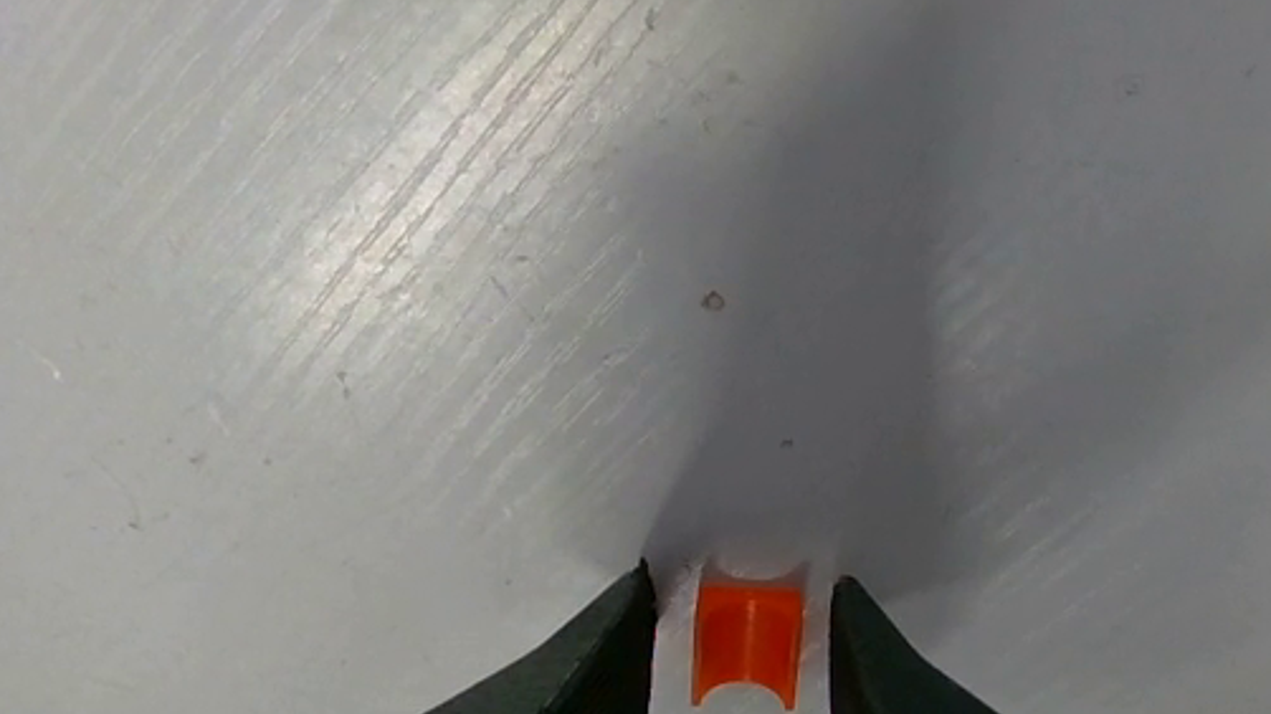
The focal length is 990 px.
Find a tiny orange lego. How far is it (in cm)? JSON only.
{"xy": [748, 639], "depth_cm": 15.2}
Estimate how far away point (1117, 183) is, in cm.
12.4
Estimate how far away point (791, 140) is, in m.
0.12
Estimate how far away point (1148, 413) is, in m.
0.14
